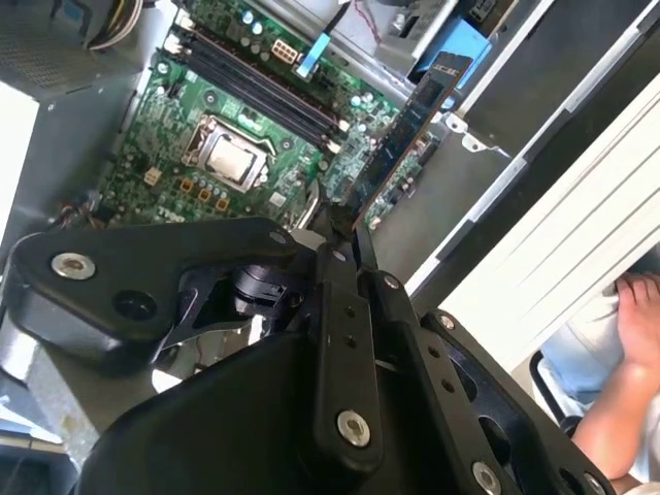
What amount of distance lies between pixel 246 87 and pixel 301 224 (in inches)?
4.89

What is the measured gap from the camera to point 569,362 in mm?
814

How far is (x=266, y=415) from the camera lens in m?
0.07

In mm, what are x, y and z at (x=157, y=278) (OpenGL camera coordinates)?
(-32, -6, -76)

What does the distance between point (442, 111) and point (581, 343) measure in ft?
2.35

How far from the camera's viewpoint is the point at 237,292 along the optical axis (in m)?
0.10

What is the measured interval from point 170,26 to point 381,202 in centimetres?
23.5

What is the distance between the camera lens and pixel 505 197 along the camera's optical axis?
0.24 meters

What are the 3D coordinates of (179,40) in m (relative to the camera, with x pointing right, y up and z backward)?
(-0.118, 0.163, -0.321)

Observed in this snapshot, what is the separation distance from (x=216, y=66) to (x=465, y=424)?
1.101ft

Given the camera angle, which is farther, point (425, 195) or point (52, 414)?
point (425, 195)

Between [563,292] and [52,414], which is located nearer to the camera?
[52,414]

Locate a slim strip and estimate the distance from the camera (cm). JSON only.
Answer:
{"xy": [407, 134], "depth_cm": 14.3}

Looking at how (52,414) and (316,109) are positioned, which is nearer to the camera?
(52,414)

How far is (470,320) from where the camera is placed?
0.50 meters

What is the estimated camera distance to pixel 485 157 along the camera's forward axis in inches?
11.81

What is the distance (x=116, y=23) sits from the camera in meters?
0.31

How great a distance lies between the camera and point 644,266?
0.74 metres
